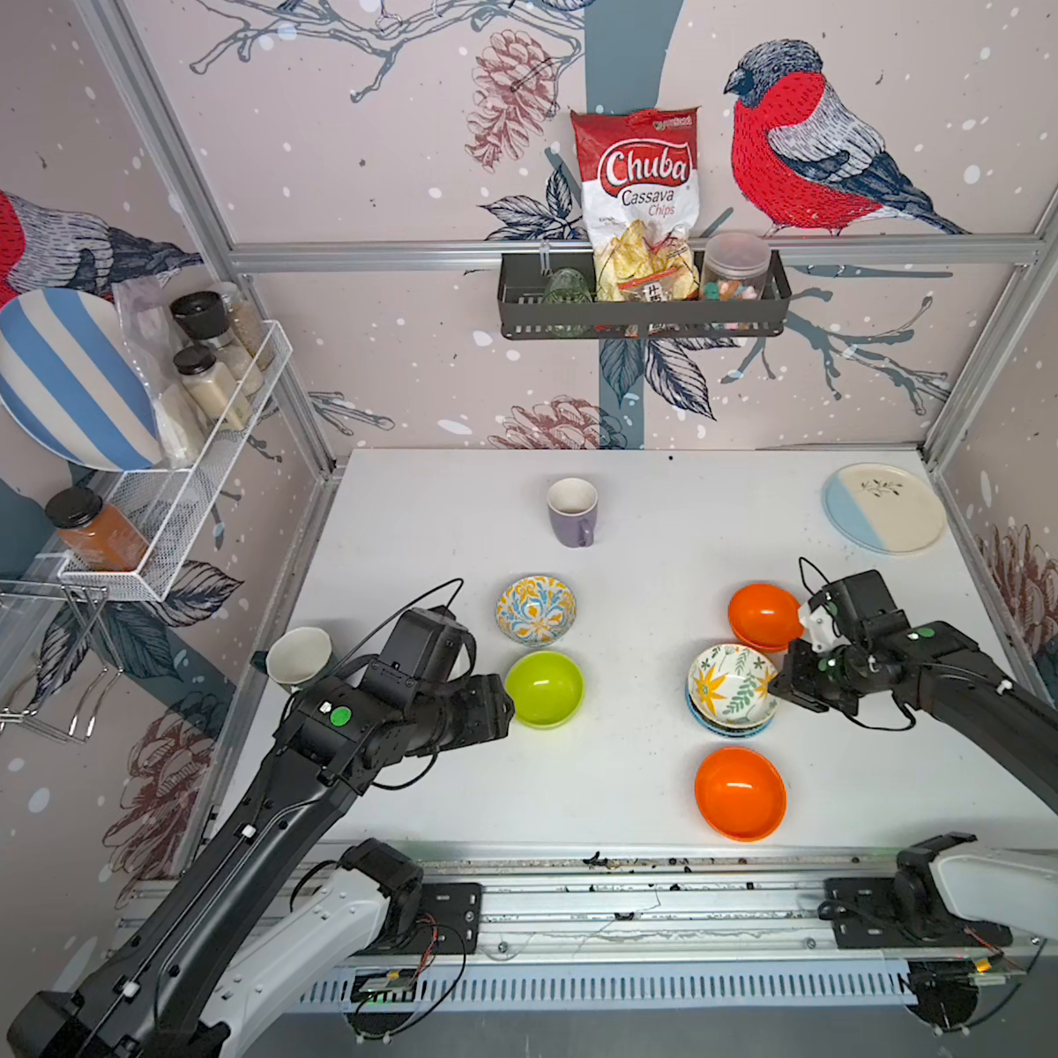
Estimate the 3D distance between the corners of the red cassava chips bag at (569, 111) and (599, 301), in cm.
22.7
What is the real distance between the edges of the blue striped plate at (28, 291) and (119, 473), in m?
0.20
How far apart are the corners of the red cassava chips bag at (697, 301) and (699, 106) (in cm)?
24.3
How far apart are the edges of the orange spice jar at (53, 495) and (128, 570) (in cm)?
9.6
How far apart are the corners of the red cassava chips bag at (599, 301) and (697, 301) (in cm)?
14.2
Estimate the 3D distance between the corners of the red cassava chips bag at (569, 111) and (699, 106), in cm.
18.5
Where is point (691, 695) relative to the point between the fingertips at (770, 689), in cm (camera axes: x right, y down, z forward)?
-10.6, 0.5, -1.1
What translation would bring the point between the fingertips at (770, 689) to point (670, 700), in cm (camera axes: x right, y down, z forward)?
-12.3, 3.8, 7.5
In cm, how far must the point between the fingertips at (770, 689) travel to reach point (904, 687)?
25.4
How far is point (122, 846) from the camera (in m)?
0.76
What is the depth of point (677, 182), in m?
0.84
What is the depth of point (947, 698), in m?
0.57
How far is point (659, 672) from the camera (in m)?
0.95
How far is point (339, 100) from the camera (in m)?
0.82
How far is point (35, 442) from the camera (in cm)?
62.8
